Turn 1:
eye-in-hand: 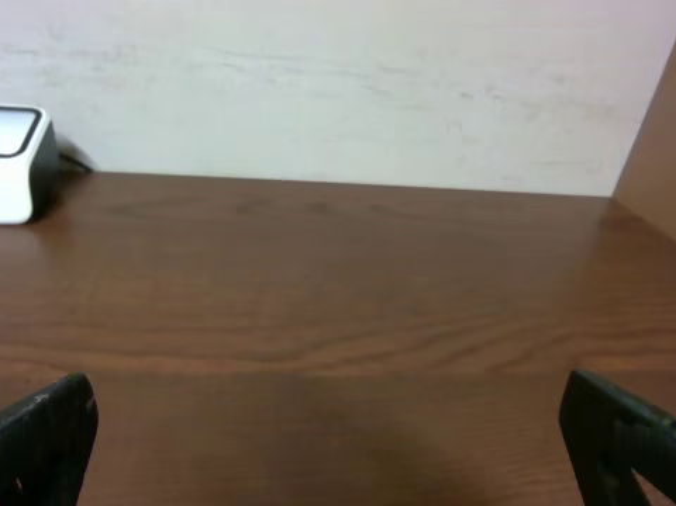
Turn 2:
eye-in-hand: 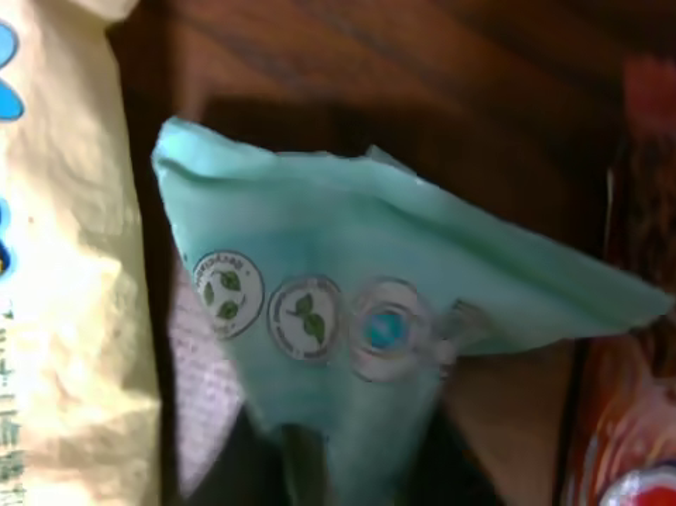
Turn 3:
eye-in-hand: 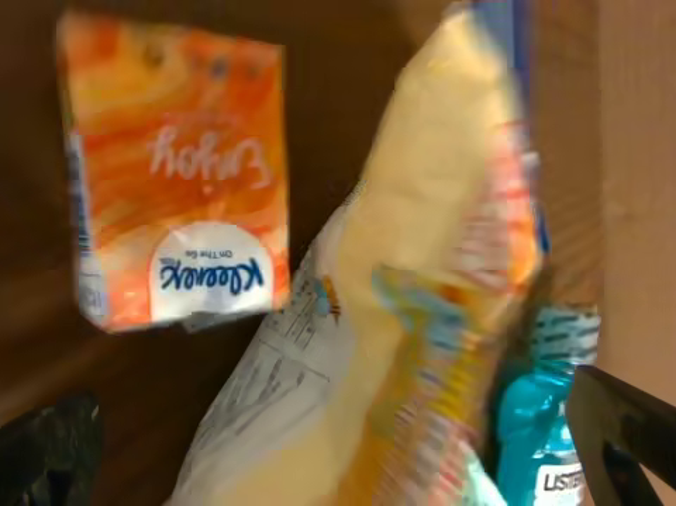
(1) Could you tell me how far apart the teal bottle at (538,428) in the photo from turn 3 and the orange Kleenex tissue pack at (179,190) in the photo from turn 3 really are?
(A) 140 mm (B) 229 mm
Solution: B
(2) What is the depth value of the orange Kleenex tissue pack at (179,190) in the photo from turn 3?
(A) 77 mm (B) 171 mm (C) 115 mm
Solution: C
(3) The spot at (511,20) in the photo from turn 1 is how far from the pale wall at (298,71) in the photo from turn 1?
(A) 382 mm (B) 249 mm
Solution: B
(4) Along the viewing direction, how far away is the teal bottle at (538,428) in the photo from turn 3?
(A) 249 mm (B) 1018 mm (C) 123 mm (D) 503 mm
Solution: A
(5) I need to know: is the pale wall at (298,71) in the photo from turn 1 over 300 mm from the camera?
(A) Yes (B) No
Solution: A
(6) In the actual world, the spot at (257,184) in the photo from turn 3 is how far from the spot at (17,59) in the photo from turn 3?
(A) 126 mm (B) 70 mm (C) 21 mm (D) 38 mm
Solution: B
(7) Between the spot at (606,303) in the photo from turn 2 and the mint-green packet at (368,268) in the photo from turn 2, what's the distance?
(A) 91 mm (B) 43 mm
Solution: B
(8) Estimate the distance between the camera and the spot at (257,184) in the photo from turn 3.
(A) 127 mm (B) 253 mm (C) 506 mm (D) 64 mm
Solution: A
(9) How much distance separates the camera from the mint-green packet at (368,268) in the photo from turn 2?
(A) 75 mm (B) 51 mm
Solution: A
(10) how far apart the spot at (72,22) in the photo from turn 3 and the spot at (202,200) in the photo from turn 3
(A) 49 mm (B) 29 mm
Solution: A
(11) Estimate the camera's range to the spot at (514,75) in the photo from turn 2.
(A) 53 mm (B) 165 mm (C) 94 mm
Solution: C
